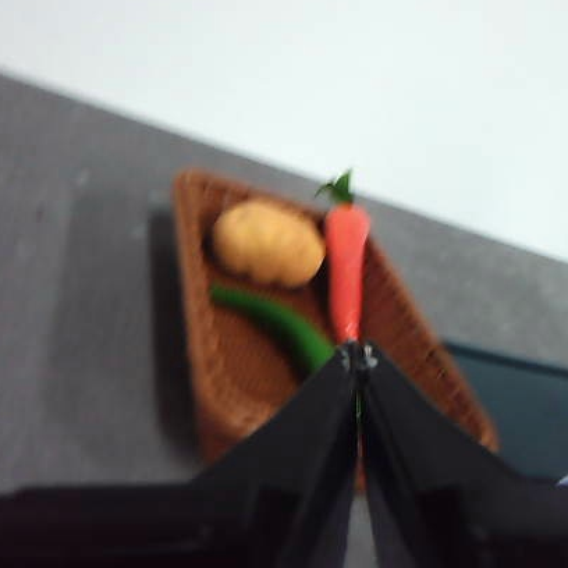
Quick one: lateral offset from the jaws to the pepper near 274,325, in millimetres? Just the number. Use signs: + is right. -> -60
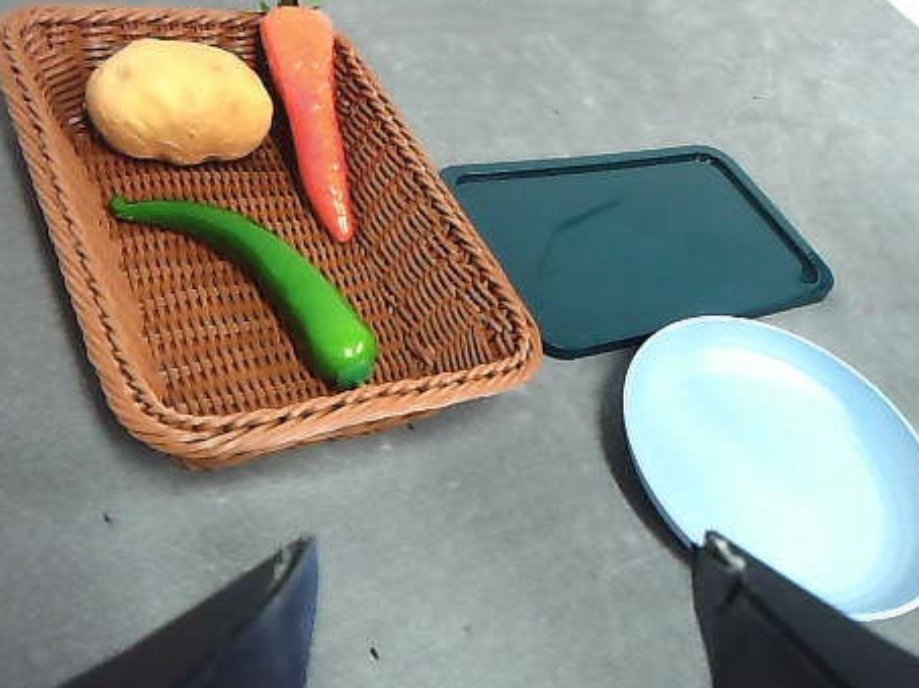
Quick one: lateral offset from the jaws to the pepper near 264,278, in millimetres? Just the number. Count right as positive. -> -119
